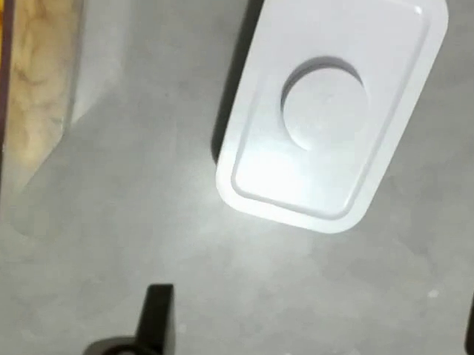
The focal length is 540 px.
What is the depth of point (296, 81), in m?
0.36
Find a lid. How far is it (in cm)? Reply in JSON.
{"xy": [351, 27], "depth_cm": 34.5}
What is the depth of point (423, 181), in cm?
39.6
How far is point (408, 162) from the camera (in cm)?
39.0
